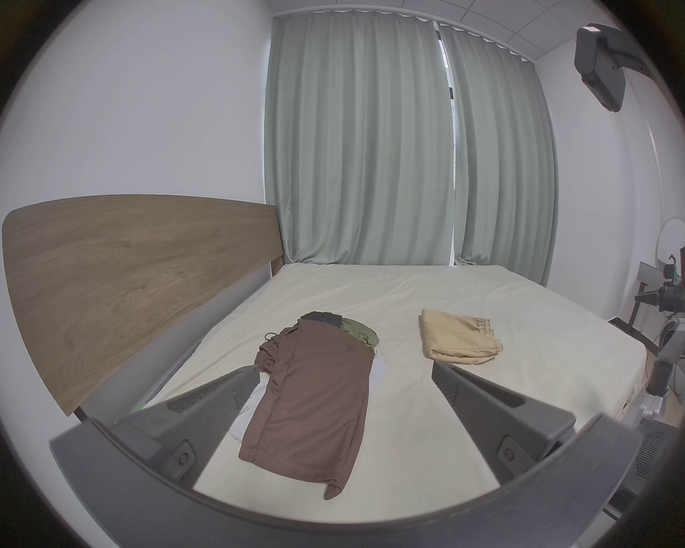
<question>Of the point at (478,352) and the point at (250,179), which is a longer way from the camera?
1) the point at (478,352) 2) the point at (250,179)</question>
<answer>2</answer>
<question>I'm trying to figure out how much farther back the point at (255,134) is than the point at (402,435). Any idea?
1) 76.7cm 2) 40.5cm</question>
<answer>1</answer>
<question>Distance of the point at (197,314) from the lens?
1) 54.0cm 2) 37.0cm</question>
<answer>1</answer>
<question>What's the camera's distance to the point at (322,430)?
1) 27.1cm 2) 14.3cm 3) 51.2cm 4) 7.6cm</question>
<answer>1</answer>
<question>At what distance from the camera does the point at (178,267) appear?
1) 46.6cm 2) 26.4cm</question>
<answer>1</answer>
